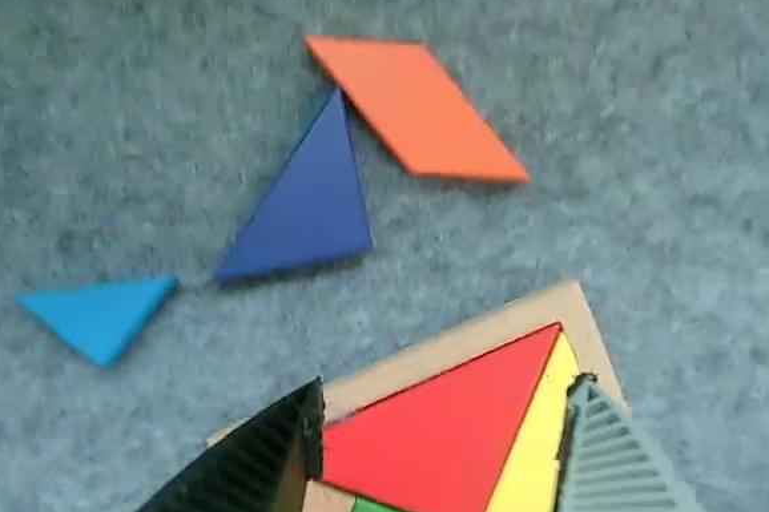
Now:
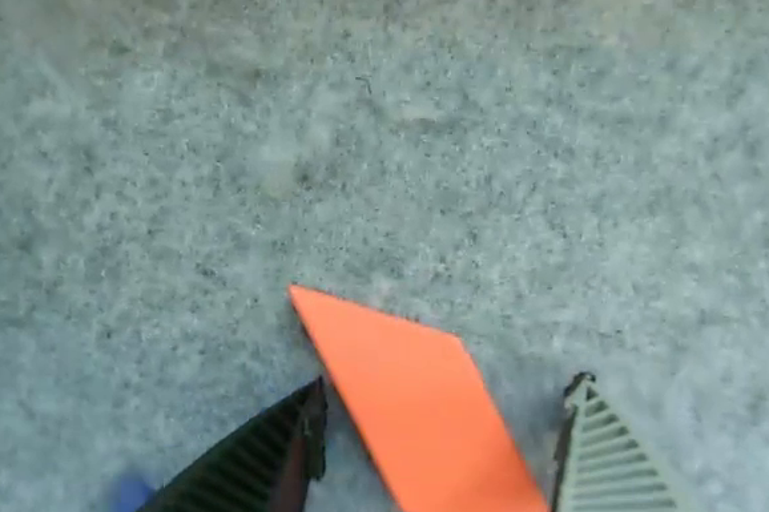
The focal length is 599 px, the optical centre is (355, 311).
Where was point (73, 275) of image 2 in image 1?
[173, 28]
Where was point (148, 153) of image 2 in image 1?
out of view
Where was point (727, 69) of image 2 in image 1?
out of view
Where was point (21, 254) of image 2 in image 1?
[137, 17]
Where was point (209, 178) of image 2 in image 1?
out of view
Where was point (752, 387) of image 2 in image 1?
[647, 58]
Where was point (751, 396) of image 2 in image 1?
[646, 65]
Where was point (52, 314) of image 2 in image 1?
[164, 56]
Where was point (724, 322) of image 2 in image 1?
[627, 12]
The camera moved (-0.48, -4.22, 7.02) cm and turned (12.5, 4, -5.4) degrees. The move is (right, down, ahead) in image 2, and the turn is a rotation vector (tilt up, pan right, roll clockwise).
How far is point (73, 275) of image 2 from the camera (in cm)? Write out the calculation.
In image 1: (173, 28)
Lens distortion: small
Without the rotation = (173, 28) rotated by (-12.5, -4, 5.4) degrees = (162, 154)
Parallax in y = 154 - 275 = -121 px
Pixels from centre = 154 - 311 = -157 px
Depth = (focal length * move down - pixels from centre * move ahead) / parallax = (599 * (-4.22) - (-157) * 7.02) / (-121) = (-2527.78 - (-1102.14)) / (-121) = -1425.64 / (-121) = 11.8 cm
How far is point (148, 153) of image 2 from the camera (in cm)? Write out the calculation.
In image 1: out of view, so can't triangulate
Depth by eye ≈ 12.5 cm
